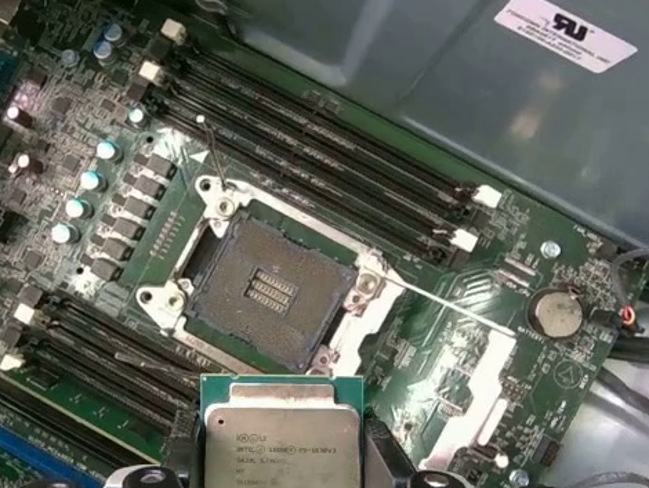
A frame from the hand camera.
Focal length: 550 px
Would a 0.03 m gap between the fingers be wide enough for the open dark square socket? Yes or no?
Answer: no
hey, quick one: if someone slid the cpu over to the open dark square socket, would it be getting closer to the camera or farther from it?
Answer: farther
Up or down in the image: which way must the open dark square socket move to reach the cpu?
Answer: down
